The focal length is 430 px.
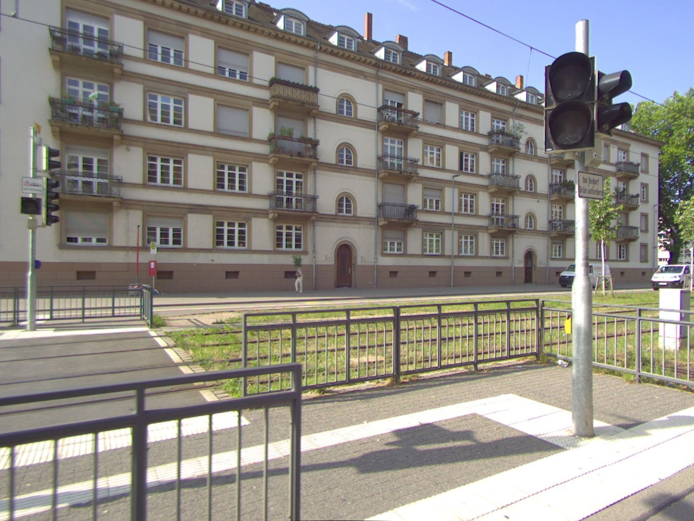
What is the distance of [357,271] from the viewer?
28.9 meters

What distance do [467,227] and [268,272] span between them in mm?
16889

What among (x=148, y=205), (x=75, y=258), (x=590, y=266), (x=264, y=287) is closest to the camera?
(x=75, y=258)

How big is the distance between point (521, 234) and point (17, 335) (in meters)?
36.4

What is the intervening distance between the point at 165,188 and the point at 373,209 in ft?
44.0

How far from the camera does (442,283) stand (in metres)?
30.8

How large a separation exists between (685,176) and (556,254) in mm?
24698

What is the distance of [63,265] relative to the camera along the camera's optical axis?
20.5 metres

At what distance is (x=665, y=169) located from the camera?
53.1m

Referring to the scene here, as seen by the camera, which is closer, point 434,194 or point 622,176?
point 434,194

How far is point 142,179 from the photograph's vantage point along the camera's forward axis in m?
22.1

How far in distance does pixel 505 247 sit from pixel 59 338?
34.1 meters

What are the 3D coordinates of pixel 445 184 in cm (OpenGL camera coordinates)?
(753, 557, -3290)

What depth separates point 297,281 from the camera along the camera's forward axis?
25118 millimetres

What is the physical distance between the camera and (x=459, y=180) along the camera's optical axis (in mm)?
33598

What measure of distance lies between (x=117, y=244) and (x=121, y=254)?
488 millimetres

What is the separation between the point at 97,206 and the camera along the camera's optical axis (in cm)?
2121

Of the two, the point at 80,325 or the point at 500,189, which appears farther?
the point at 500,189

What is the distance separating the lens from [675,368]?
232 inches

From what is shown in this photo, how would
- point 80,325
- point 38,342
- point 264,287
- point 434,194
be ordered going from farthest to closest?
point 434,194 > point 264,287 > point 80,325 > point 38,342

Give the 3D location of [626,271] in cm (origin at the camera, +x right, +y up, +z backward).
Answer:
(2981, -112, -4598)

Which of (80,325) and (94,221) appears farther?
(94,221)

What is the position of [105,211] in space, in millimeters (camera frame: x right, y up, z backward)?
(-12179, 2381, -21407)
